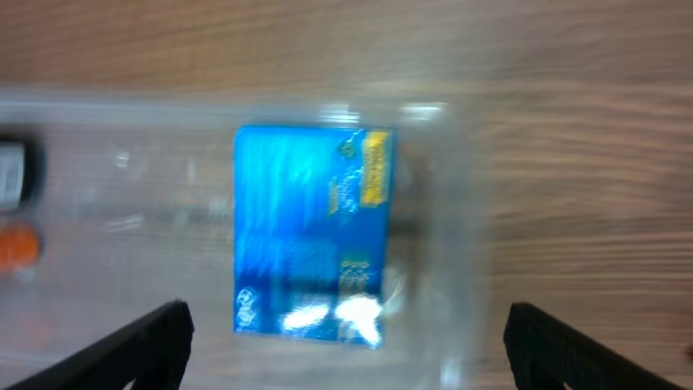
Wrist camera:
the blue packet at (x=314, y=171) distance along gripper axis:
0.084 m
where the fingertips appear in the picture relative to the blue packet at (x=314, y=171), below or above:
below
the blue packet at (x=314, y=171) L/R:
left
